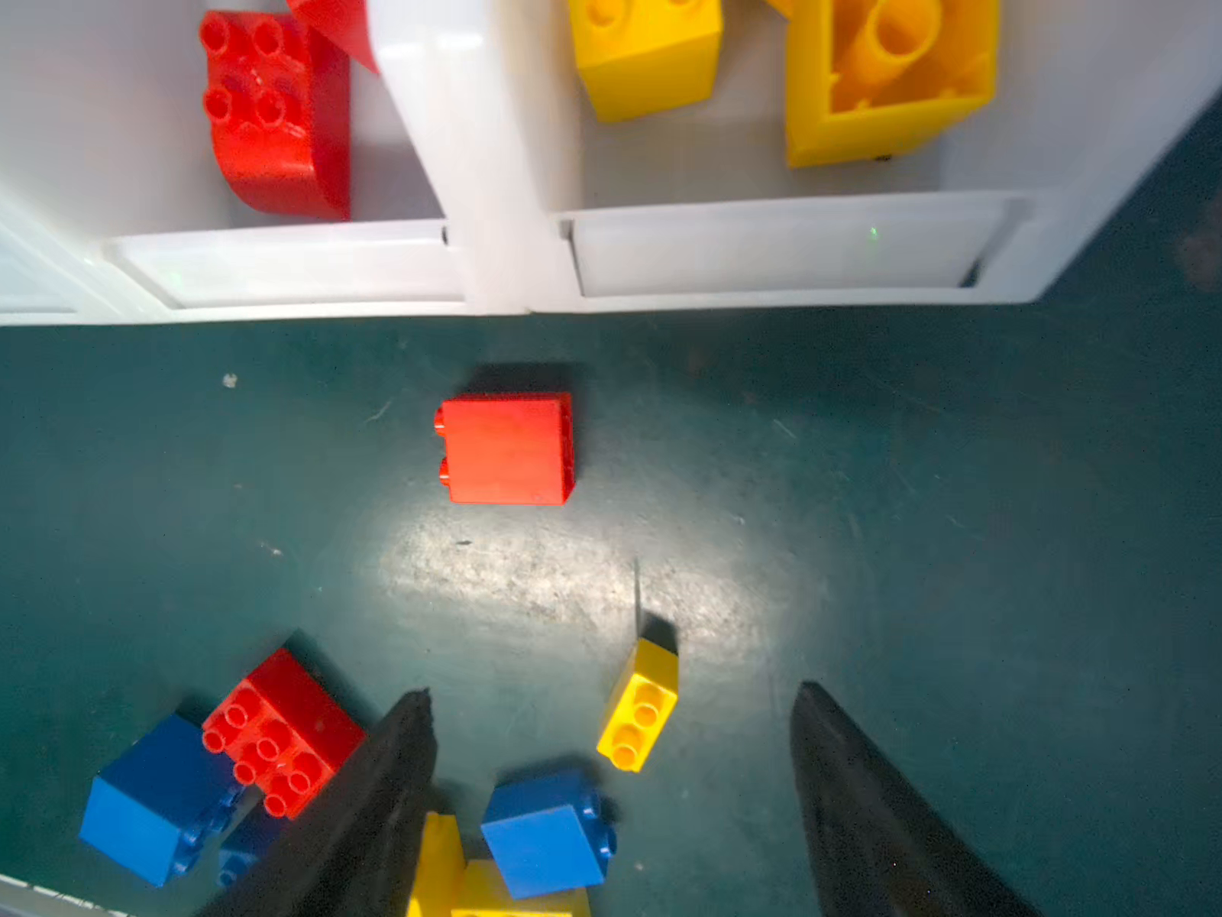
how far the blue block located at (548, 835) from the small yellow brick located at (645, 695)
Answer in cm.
6.9 centimetres

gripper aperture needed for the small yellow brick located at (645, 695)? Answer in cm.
1.9 centimetres

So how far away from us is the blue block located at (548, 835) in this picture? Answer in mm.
185 millimetres

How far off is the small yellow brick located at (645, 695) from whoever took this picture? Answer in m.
0.165 metres

